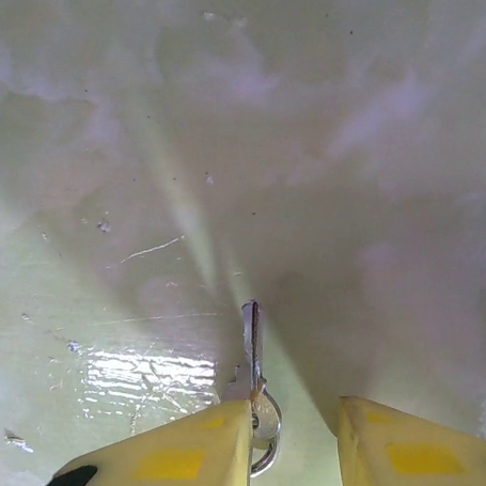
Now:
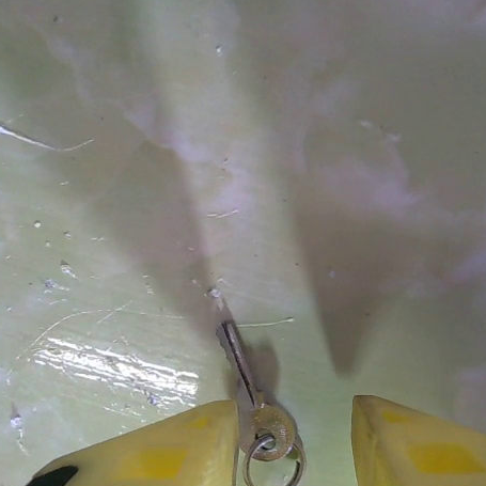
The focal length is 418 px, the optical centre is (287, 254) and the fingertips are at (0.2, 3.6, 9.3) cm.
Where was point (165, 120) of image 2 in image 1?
[21, 66]
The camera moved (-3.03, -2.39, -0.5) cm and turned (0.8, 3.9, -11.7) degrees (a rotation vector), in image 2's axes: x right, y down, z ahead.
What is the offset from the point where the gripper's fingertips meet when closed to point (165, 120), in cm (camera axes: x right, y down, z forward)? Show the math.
Same point in image 1: (21, 66)
Lens distortion: small
Without the rotation = (21, 66) rotated by (-0.8, -3.9, 11.7) degrees = (27, 10)
Parallax in x = 27 − 165 = -138 px
Pixels from centre = 27 − 287 = -260 px
Depth = (focal length × move right − pixels from centre × move ahead) / parallax = (418 × (-3.03) − (-260) × (-0.5)) / (-138) = (-1266.54 − 130) / (-138) = -1396.54 / (-138) = 10.1 cm
Right of the camera = (x − centre x) × depth / focal length = (165 − 287) × 10.1 / 418 = -2.9 cm
Down from the camera = (y − centre y) × depth / focal length = (120 − 254) × 10.1 / 418 = -3.2 cm
Offset = (right, down, depth) − fingertips = (-2.9, -3.2, 10.1) − (0.2, 3.6, 9.3) = (-3.1, -6.8, 0.8) cm
Between the fingers? no
